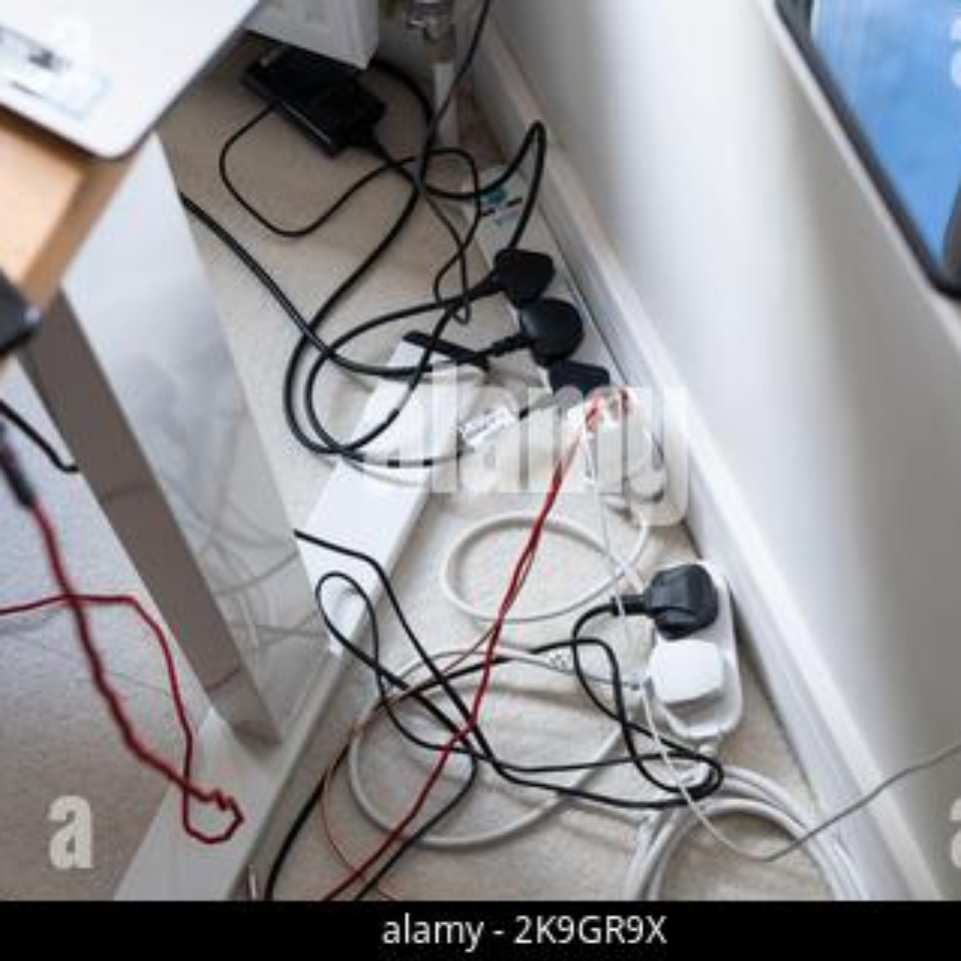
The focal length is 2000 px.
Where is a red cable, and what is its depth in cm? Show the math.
Location: (488, 671)
Opposite edges: (331, 899), (596, 406)
Span in the image = √((596 − 331)² + (899 − 406)²) = 560 px
Actual span ≈ 45.3 cm
Depth = focal length × actual span / span in the image = 2000 × 45.3 / 560 = 161.8 cm
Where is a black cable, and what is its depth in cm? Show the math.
Location: (466, 713)
Opposite edges: (298, 536), (704, 797)
Span in the image = √((704 − 298)² + (797 − 536)²) = 483 px
Actual span ≈ 37.3 cm
Depth = focal length × actual span / span in the image = 2000 × 37.3 / 483 = 154.5 cm
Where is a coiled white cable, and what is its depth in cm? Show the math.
Location: (500, 830)
Opposite edges: (355, 797), (620, 731)
Span in the image = √((620 − 355)² + (797 − 731)²) = 273 px
Actual span ≈ 20.7 cm
Depth = focal length × actual span / span in the image = 2000 × 20.7 / 273 = 151.6 cm
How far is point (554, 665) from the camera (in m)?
1.579
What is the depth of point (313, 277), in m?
1.770
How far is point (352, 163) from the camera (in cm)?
184.5
